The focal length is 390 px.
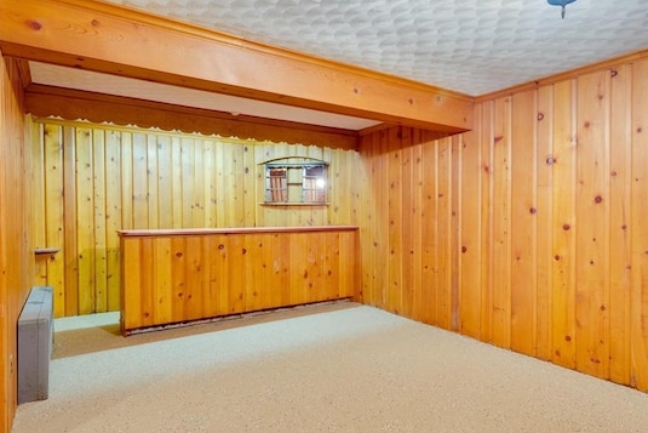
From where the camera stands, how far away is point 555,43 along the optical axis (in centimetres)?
213

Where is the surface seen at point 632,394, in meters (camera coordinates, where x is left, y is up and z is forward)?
(-1.80, -1.04, 2.25)

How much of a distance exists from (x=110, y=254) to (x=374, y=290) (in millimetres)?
2909

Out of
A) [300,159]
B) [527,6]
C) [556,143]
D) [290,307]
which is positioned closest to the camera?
[527,6]

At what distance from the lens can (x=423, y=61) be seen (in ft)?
7.96

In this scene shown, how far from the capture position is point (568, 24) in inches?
75.6

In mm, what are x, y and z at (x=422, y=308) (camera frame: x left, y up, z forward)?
(-946, -885, 3742)

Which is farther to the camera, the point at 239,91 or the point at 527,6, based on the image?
the point at 239,91

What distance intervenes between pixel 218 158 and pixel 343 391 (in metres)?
3.37

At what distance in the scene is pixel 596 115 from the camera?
2.46m

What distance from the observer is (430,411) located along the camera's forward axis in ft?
6.86

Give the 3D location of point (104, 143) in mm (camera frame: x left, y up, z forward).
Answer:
(2337, 777, 4175)

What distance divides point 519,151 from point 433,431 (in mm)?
2059

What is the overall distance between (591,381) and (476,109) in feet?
6.91

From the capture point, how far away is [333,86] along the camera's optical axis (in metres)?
2.49

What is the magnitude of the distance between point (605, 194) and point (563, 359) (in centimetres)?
115

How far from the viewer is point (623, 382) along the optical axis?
2378 mm

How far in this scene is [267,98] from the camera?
239 centimetres

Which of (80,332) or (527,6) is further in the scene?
(80,332)

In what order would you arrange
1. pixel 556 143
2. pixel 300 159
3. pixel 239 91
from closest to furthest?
pixel 239 91, pixel 556 143, pixel 300 159

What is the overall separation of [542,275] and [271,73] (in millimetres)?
2323

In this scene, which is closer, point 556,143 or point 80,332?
point 556,143

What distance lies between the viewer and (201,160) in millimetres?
4730
